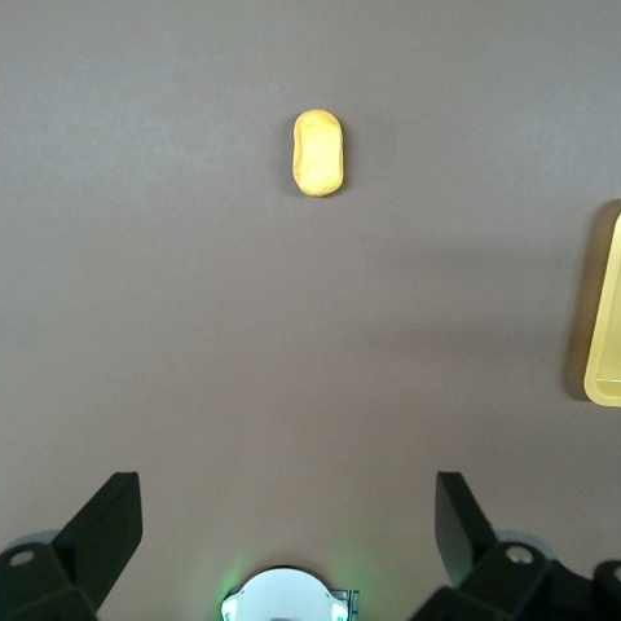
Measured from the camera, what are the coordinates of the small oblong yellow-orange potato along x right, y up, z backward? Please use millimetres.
(-2, 195, -533)
